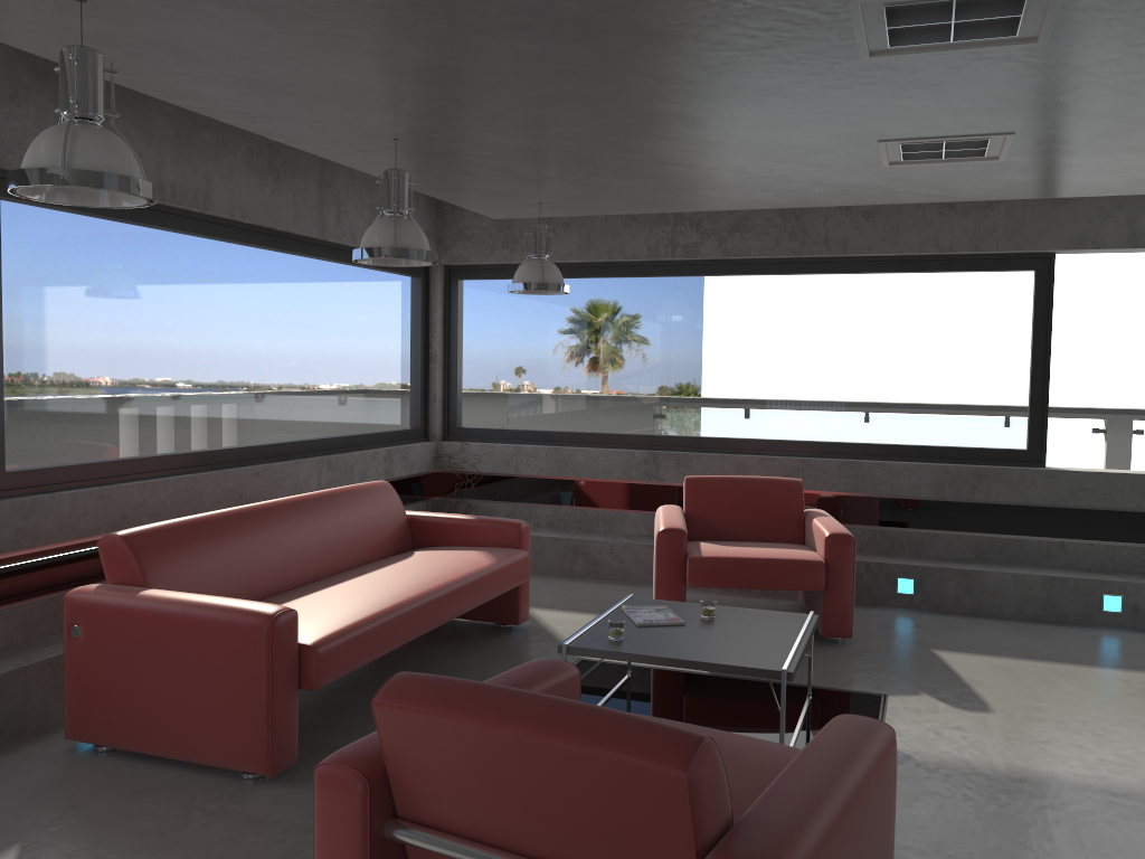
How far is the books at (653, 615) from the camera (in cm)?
476.1
